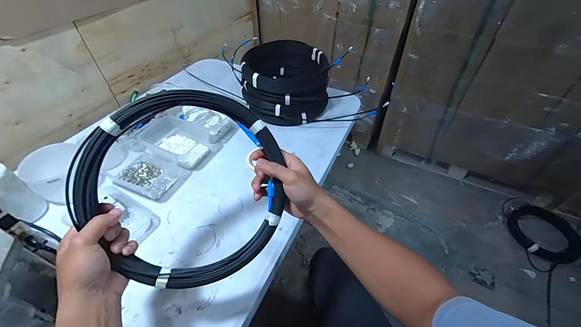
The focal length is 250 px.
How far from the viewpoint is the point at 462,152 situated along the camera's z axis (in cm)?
142.7

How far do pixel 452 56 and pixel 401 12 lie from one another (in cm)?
29.8

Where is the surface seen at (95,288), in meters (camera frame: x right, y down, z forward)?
(-0.227, 0.146, 0.297)

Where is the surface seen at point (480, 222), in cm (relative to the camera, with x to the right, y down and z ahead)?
(101.7, 31.5, 136.6)

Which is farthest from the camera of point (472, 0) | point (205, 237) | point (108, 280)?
point (472, 0)

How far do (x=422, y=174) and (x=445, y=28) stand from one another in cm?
84.9

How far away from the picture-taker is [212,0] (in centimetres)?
127.0

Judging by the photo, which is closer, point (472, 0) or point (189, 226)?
point (189, 226)

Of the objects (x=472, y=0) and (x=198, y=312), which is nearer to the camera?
(x=198, y=312)

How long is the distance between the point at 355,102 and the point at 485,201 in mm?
1144

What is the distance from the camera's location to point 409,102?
1397 mm

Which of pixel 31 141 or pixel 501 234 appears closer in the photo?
pixel 31 141

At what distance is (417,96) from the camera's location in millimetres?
1347

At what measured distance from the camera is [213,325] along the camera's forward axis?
17.46 inches

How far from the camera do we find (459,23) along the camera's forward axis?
1040 millimetres

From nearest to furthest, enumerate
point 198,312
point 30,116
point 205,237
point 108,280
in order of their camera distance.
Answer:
1. point 108,280
2. point 198,312
3. point 205,237
4. point 30,116

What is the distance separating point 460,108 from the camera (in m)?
1.281

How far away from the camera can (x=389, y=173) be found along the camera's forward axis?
1615 mm

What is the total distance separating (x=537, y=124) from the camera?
4.063 ft

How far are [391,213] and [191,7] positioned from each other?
1.431m

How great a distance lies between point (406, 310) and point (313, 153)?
1.484 ft

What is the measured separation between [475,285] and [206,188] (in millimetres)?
1238

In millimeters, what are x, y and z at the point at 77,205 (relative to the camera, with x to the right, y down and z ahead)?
(-264, 52, 316)
